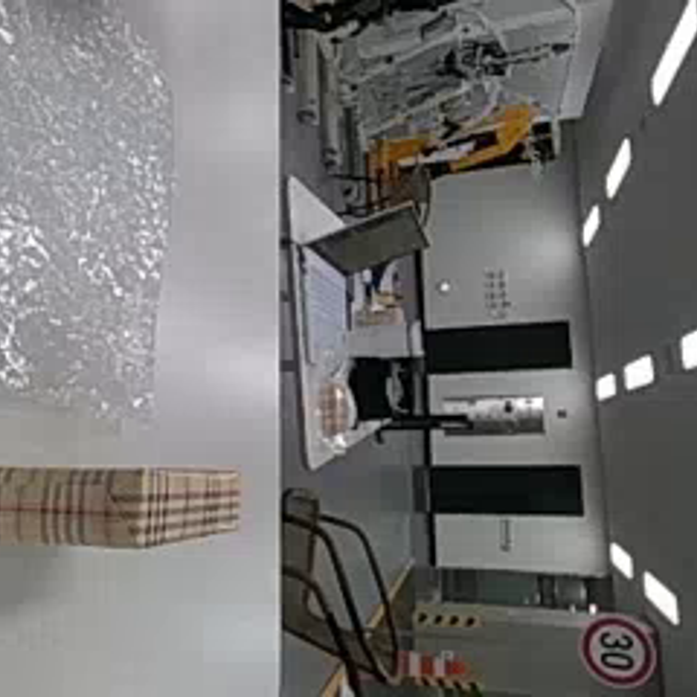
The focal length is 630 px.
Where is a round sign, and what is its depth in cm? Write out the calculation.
Pixel: (617, 646)
Opposite edges: (582, 651), (654, 651)
Apparent span = 654 - 582 = 72 px
Real span: about 45.3 cm
Distance = focal length * real span / apparent span = 630 * 45.3 / 72 = 396.4 cm
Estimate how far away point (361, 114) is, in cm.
564.8
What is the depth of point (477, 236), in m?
9.896
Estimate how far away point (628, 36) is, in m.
6.524
